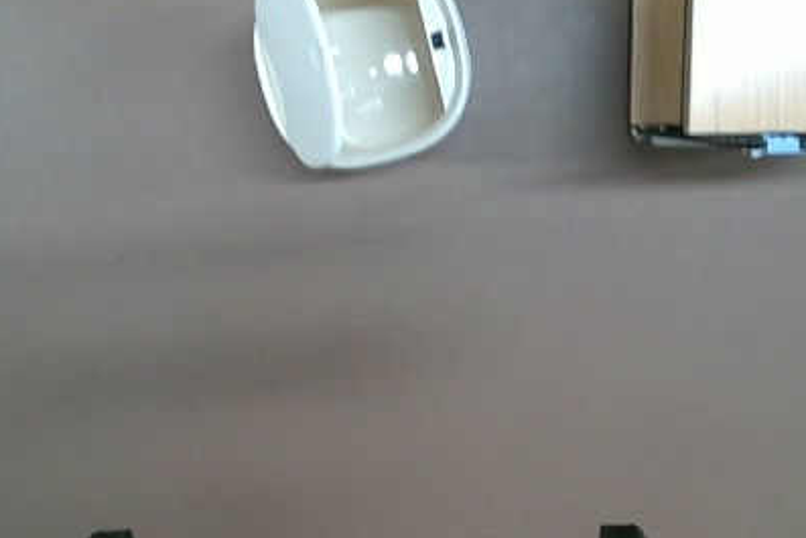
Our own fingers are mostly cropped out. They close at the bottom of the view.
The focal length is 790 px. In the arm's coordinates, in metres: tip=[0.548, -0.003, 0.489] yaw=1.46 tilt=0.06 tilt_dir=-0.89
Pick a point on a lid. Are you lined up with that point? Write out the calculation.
Lid: pixel (287, 17)
Going straight down, the gripper lands at: (441, 213)
Error right in the image ≈ -0.088 m
Error up in the image ≈ 0.141 m
Image right, in the arm's axes = (cos(yaw), sin(yaw)) = (cos(1.46), sin(1.46)) = (0.111, 0.994)
Image up, in the arm's axes = (-sin(yaw), cos(yaw)) = (-0.994, 0.111)
Move = error right * image right + error up * image up = -0.088 * (0.111, 0.994) + 0.141 * (-0.994, 0.111) = (-0.150, -0.072) m
Goal = tip + move = (0.548, -0.003) + (-0.150, -0.072) = (0.398, -0.075) m
Distance to move = sqrt((-0.150)^2 + (-0.072)^2) = 0.166 m
Lined up (within 0.02 m)? 0.166 >= 0.02, so no
